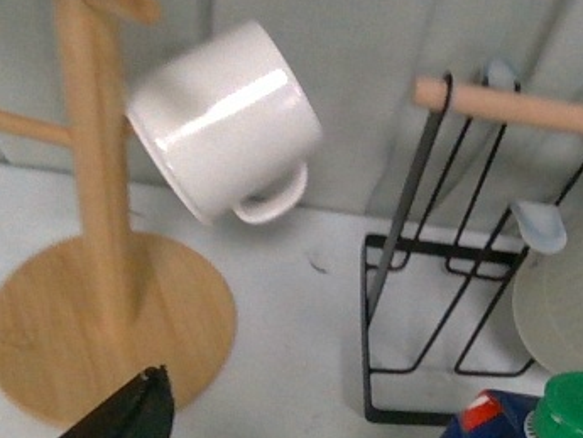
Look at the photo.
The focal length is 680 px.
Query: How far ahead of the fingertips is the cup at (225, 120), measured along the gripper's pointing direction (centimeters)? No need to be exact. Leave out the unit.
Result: 18
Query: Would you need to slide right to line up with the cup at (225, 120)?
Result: No.
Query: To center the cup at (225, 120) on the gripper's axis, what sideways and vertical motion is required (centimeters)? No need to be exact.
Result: 7 left; 3 down
